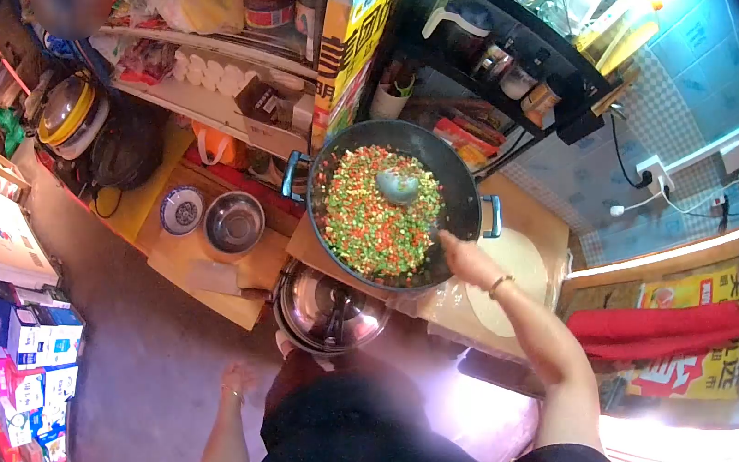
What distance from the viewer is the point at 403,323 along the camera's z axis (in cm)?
127.4

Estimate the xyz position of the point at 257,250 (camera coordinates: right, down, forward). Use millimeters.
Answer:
(-360, 62, 862)

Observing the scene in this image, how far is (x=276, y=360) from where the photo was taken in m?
1.228

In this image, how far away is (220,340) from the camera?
1139 mm

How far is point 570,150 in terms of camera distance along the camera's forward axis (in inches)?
27.44

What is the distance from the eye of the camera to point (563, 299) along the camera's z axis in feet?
3.399

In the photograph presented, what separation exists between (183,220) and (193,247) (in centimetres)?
10.2

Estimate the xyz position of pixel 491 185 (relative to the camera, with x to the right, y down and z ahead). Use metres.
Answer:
(0.419, -0.156, 0.903)

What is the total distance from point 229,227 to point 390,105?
2.007ft

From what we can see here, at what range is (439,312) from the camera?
0.726 metres

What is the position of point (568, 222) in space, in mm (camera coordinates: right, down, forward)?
(789, -37, 925)

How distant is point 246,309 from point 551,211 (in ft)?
3.613

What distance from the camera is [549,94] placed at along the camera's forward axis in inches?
17.67

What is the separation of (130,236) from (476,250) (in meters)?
1.085

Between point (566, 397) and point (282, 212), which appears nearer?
point (566, 397)

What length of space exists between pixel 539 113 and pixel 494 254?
451 mm

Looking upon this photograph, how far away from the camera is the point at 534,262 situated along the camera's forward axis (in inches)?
32.79

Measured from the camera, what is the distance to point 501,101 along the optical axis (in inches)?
21.00

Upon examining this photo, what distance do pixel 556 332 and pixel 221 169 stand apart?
104.6cm
